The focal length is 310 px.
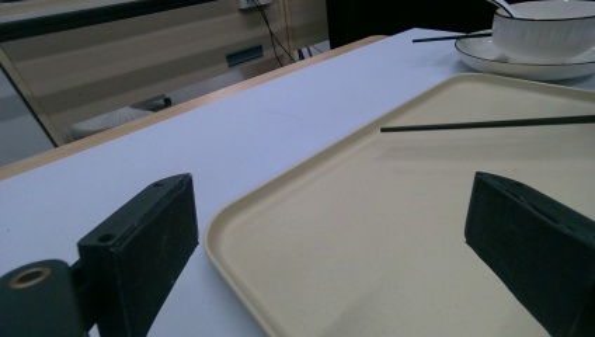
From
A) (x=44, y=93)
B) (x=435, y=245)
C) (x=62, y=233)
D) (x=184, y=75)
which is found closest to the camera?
(x=435, y=245)

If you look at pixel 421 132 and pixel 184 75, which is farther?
pixel 184 75

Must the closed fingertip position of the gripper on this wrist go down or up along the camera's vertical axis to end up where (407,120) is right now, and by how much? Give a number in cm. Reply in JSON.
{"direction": "up", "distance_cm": 5.8}

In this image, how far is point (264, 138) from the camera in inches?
12.85

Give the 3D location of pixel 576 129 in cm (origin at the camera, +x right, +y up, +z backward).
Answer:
(24.8, 3.5, -26.9)

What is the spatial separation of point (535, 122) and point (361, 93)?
0.625ft

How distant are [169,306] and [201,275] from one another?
0.024 meters

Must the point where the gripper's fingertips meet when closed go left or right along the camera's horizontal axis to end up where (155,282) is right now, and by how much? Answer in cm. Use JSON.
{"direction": "left", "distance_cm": 4.4}

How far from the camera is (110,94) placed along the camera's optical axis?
1.224 metres

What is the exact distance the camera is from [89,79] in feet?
3.794

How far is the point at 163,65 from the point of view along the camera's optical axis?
1.293m

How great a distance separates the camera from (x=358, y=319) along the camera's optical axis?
0.515 ft

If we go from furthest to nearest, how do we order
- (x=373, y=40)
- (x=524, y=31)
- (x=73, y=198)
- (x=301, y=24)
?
(x=301, y=24)
(x=373, y=40)
(x=524, y=31)
(x=73, y=198)

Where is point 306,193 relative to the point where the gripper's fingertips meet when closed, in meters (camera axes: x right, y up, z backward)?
(-0.003, -0.012, -0.129)

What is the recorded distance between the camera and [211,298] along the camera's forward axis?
178 mm

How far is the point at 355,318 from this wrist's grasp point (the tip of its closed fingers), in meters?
0.085

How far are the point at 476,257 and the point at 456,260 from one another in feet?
0.039

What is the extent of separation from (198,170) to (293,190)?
10.2 cm

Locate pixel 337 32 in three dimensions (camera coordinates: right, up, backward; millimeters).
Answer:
(200, 682, -1526)

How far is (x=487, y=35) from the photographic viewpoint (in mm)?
421

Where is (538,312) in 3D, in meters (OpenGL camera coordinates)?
(0.056, -0.033, -0.070)

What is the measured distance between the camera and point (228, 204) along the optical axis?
224 millimetres

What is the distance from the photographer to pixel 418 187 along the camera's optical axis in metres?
0.233

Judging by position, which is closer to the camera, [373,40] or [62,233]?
[62,233]

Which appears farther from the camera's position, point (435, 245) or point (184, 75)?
point (184, 75)

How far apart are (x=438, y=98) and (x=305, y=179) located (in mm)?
202

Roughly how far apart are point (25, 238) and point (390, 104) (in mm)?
370
